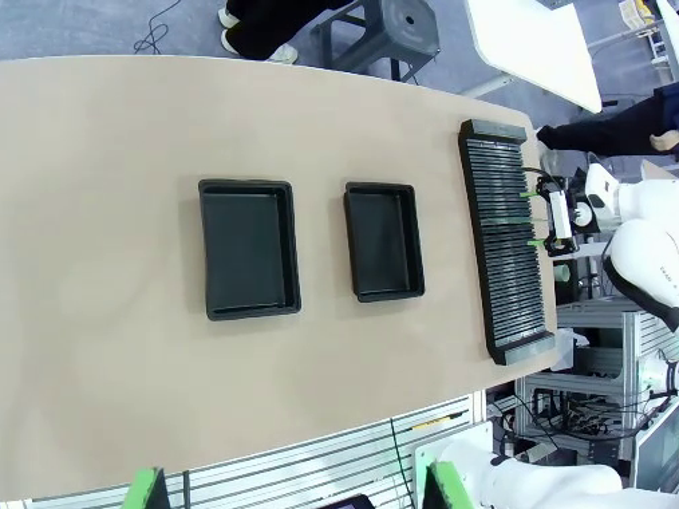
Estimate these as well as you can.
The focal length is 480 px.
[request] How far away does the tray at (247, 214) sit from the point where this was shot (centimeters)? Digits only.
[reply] 67.9
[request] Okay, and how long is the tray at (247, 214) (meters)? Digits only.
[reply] 0.190
